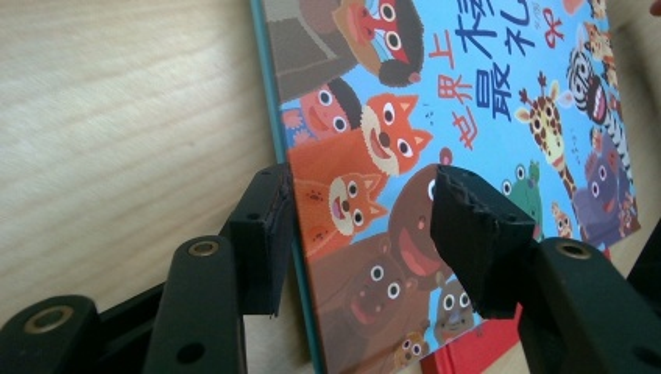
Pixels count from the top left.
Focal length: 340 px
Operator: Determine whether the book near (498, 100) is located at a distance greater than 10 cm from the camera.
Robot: Yes.
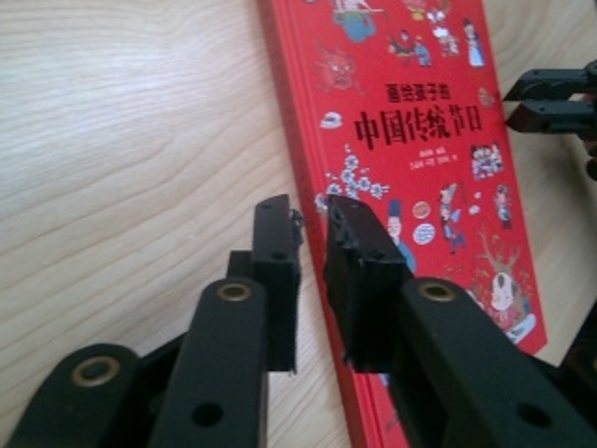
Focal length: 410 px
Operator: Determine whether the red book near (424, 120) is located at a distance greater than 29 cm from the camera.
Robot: No.
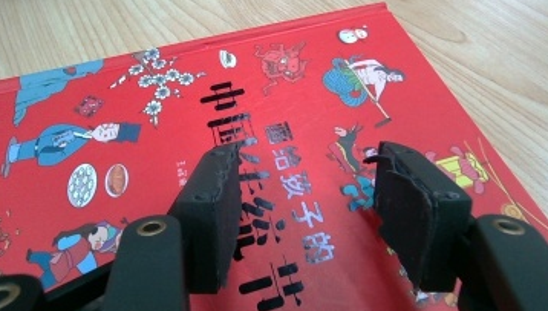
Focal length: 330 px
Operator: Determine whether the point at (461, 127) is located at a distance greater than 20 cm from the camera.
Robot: No.
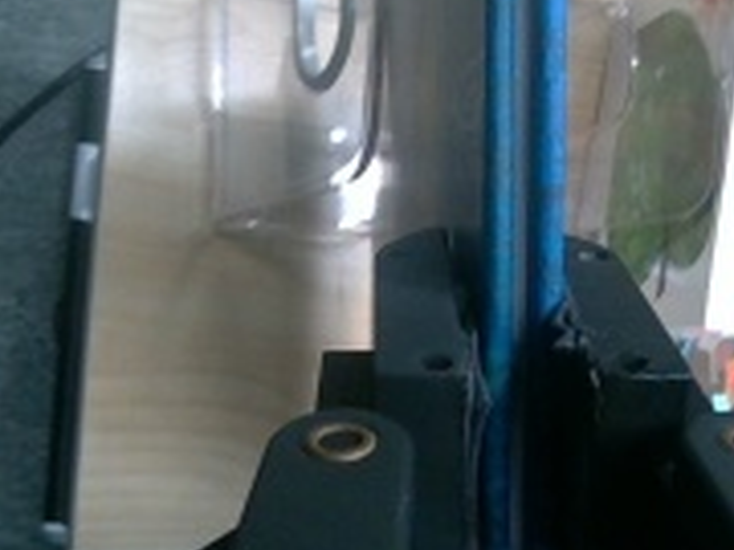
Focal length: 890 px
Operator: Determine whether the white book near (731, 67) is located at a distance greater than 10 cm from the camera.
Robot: Yes.
